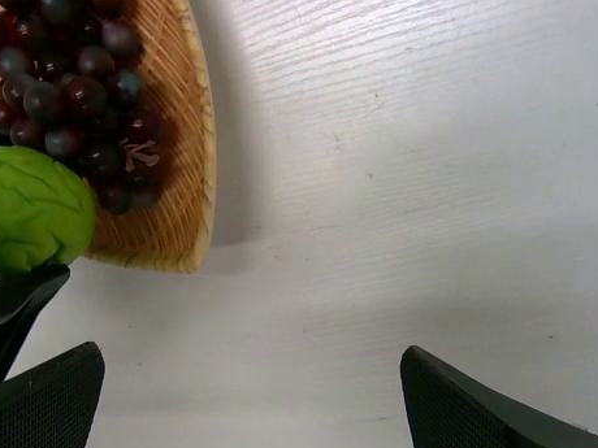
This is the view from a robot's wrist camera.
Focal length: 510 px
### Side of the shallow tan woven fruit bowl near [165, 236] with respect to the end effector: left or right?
Left.

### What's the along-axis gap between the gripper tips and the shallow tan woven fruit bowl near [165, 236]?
Roughly 134 mm.

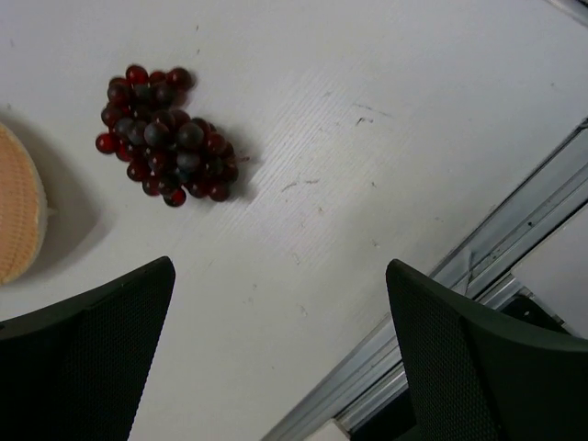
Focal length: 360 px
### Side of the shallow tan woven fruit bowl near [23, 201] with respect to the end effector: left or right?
Left.

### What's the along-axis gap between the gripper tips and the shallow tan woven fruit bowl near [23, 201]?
Roughly 180 mm.

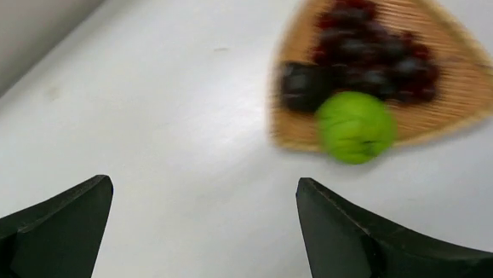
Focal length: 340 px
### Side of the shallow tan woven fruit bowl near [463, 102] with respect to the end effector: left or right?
Right.

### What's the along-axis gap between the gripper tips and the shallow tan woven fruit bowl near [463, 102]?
Roughly 164 mm.

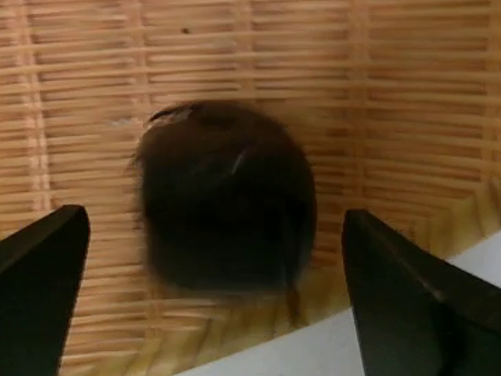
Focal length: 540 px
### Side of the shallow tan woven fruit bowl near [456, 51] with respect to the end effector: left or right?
Right.

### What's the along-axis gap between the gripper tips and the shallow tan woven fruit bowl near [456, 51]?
Roughly 47 mm.

